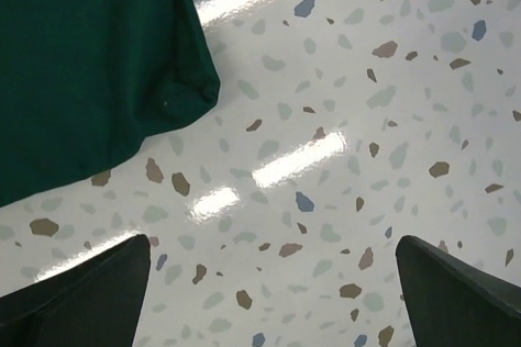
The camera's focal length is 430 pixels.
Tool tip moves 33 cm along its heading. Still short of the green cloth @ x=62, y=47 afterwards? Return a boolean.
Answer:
False
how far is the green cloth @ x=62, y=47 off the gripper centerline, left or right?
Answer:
Left by 150 mm.
